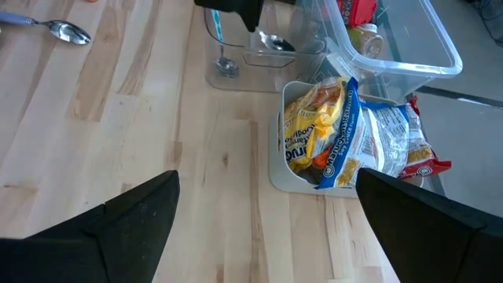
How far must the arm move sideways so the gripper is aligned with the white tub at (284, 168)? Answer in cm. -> Right 3.1 centimetres
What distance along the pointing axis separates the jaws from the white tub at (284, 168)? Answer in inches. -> Approximately 7.2 inches
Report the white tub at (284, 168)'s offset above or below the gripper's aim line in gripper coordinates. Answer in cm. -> Down 8.5 centimetres
